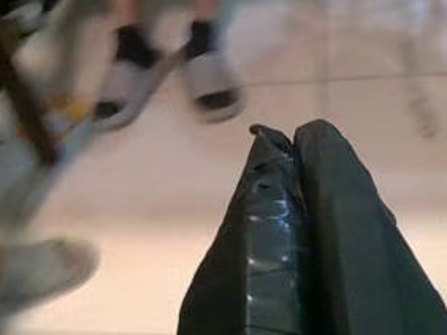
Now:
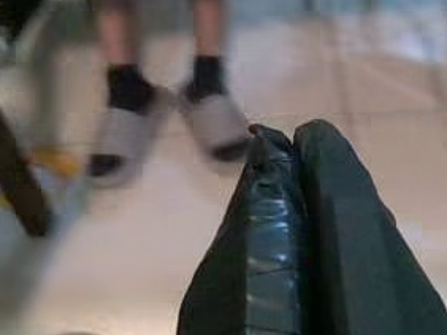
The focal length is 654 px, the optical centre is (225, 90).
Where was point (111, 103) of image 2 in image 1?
[117, 59]
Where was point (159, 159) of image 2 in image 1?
[155, 108]
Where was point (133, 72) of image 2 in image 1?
[140, 34]
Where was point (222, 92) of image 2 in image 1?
[214, 52]
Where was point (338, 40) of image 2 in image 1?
[327, 15]
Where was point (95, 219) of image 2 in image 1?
[96, 154]
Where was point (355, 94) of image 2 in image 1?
[334, 60]
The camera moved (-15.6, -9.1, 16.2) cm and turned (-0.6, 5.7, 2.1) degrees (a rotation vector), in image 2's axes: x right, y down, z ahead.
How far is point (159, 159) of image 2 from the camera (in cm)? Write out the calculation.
In image 1: (155, 108)
Lens distortion: small
Without the rotation = (155, 108) rotated by (0.6, -5.7, -2.1) degrees = (89, 105)
Parallax in x = 89 - 159 = -70 px
Pixels from centre = 89 - 225 = -136 px
Depth = (focal length * move right - pixels from centre * move ahead) / parallax = (654 * (-15.6) - (-136) * 16.2) / (-70) = (-10202.4 - (-2203.2)) / (-70) = -7999.2 / (-70) = 114.3 cm
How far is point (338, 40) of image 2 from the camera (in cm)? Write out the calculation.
In image 1: (327, 15)
Lens distortion: small
Without the rotation = (327, 15) rotated by (0.6, -5.7, -2.1) degrees = (258, 6)
Parallax in x = 258 - 338 = -80 px
Pixels from centre = 258 - 225 = 33 px
Depth = (focal length * move right - pixels from centre * move ahead) / parallax = (654 * (-15.6) - 33 * 16.2) / (-80) = (-10202.4 - 534.6) / (-80) = -10737 / (-80) = 134.2 cm
